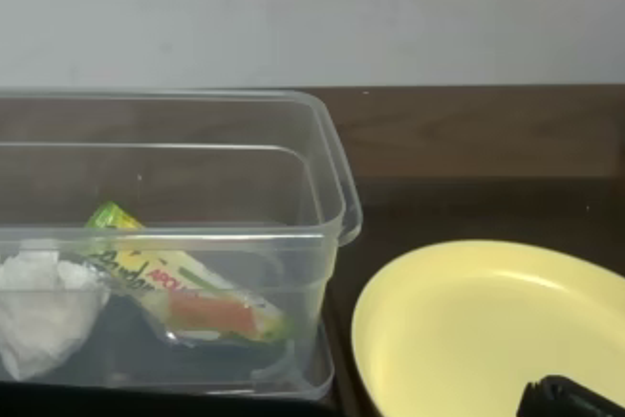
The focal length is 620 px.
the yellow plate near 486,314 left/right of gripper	right
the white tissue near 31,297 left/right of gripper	left
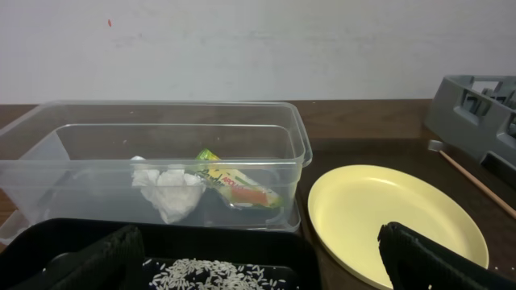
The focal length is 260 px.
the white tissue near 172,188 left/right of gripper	left
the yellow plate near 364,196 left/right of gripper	right
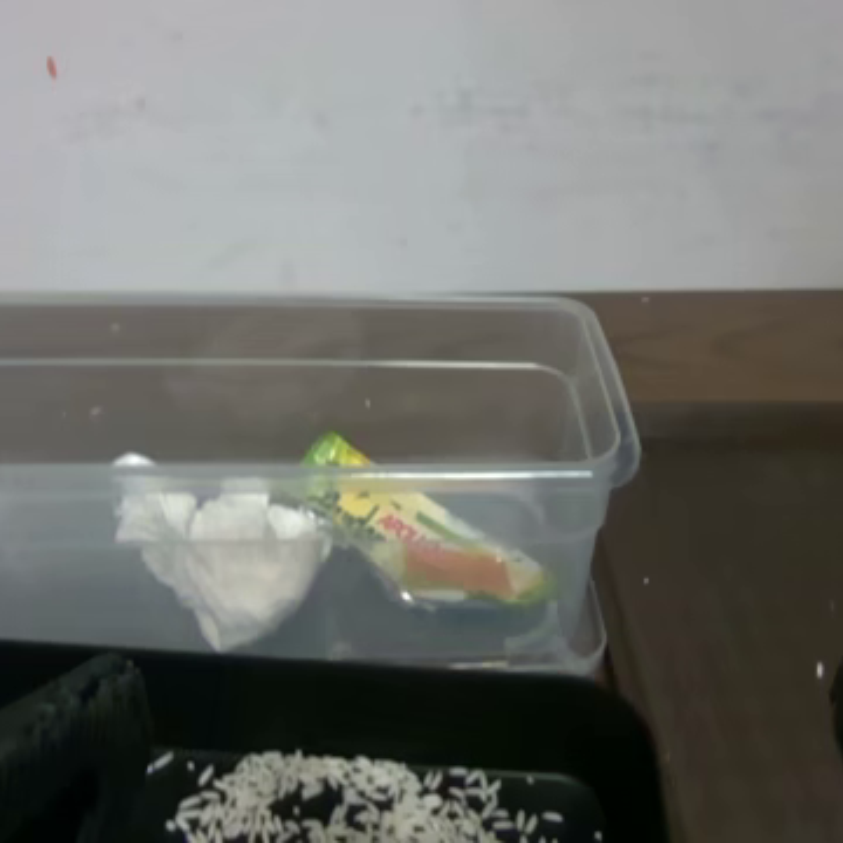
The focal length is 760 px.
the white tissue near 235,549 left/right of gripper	left
